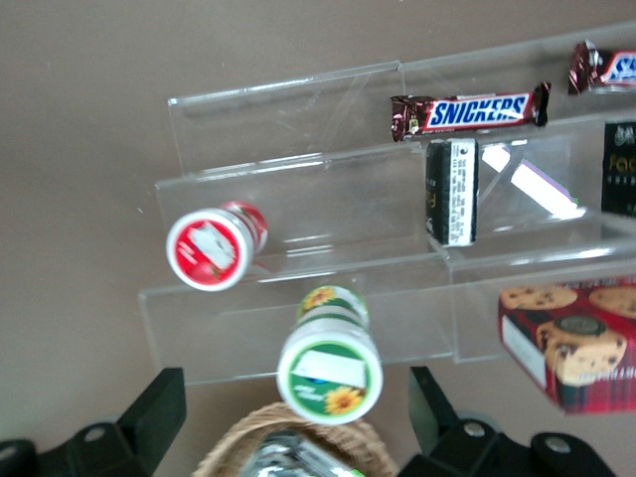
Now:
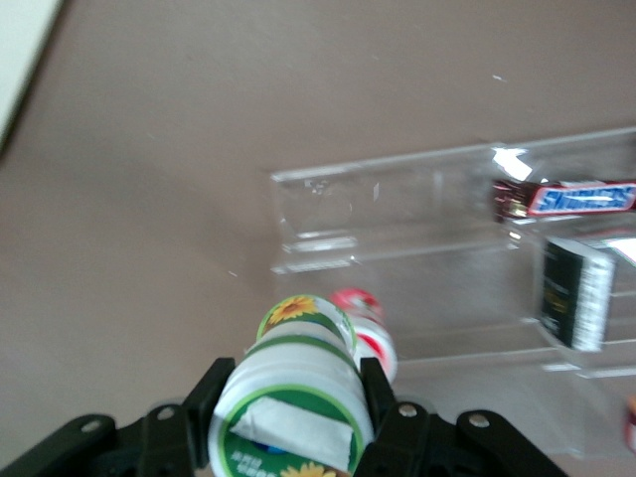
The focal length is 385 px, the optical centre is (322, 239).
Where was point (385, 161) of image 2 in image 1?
[283, 83]
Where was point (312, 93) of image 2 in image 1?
[206, 12]
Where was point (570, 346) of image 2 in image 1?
[447, 242]
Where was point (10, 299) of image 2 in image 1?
out of view
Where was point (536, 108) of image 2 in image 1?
[433, 26]
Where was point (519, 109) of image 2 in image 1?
[416, 27]
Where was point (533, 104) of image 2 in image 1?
[430, 22]
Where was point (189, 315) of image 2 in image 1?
[91, 253]
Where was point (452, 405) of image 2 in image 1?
hidden
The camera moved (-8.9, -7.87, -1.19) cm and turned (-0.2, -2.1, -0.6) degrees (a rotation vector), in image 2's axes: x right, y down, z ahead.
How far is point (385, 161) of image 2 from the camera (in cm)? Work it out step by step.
Same point in image 1: (283, 83)
Lens distortion: small
Without the rotation = (283, 83) rotated by (0.2, 2.1, 0.6) degrees = (299, 82)
Parallax in x = 299 − 385 = -86 px
Pixels from centre = 299 − 322 = -23 px
Depth = (focal length × move right − pixels from centre × move ahead) / parallax = (385 × (-8.9) − (-23) × (-1.19)) / (-86) = (-3426.5 − 27.37) / (-86) = -3453.87 / (-86) = 40.2 cm
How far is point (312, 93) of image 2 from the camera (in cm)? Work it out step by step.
Same point in image 1: (206, 12)
Lens distortion: small
Without the rotation = (206, 12) rotated by (0.2, 2.1, 0.6) degrees = (223, 11)
Parallax in x = 223 − 312 = -89 px
Pixels from centre = 223 − 322 = -99 px
Depth = (focal length × move right − pixels from centre × move ahead) / parallax = (385 × (-8.9) − (-99) × (-1.19)) / (-89) = (-3426.5 − 117.81) / (-89) = -3544.31 / (-89) = 39.8 cm
